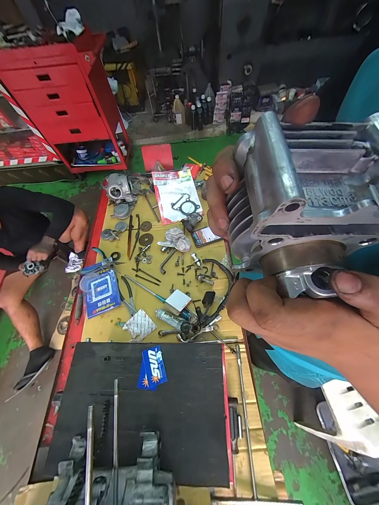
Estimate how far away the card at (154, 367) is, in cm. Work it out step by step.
Edges: (147, 349), (156, 387)
True size across the view ≈ 8.9 cm
Size in the image = sqrt((156 - 147)^2 + (387 - 349)^2) = 39 px
Focal length ≈ 180 px
Distance from the camera = focal length * true size / size in the image = 180 * 8.9 / 39 = 41.1 cm
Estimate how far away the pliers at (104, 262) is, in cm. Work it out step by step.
Edges: (78, 271), (120, 258)
True size across the view ≈ 16.8 cm
Size in the image = sqrt((120 - 78)^2 + (271 - 258)^2) = 44 px
Distance from the camera = focal length * true size / size in the image = 180 * 16.8 / 44 = 68.7 cm
